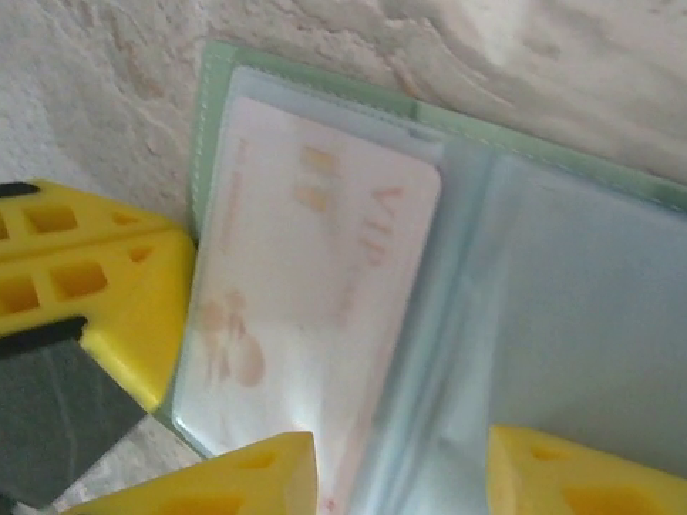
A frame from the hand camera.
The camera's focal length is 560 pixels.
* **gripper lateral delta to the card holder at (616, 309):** right: 3 cm
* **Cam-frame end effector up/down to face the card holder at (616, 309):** up
